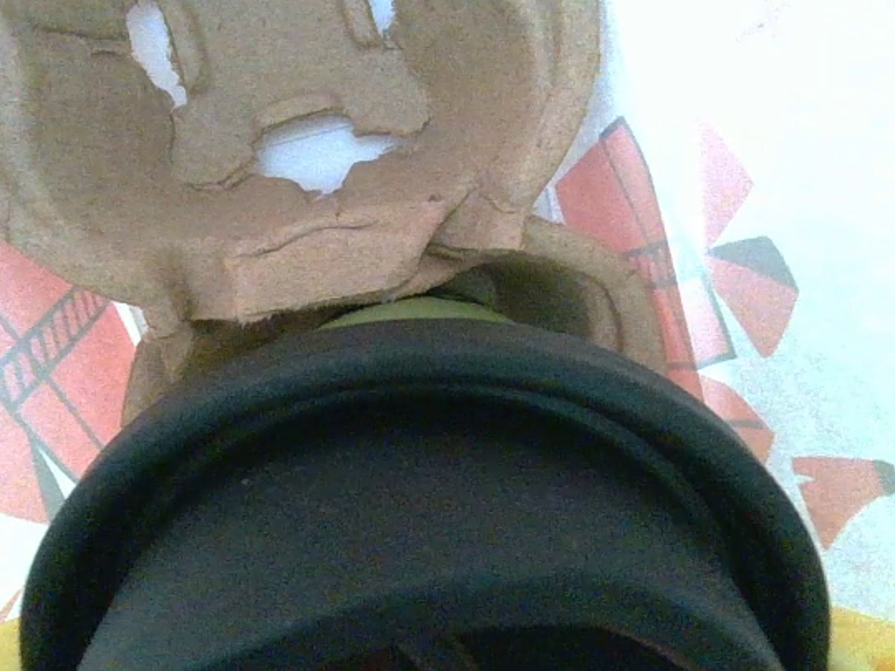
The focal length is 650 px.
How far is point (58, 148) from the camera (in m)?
0.098
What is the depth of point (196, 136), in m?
0.114
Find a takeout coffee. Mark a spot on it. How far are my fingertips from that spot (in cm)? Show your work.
Where the fingertips would meet: pixel (425, 627), depth: about 9.3 cm
Takeout coffee: pixel (423, 527), depth: about 5.3 cm
Ahead = object depth - fingertip depth = 5.3 - 9.3 = -4.0 cm
Right of the fingertips: about -0.1 cm
Down from the fingertips: about -2.3 cm
Straight-line distance = sqrt(ahead^2 + right^2 + down^2) = sqrt((-4.0)^2 + (-0.1)^2 + (-2.3)^2) = 4.6 cm
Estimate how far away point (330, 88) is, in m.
0.117
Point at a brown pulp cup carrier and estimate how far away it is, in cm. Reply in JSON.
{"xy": [272, 130], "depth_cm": 11.8}
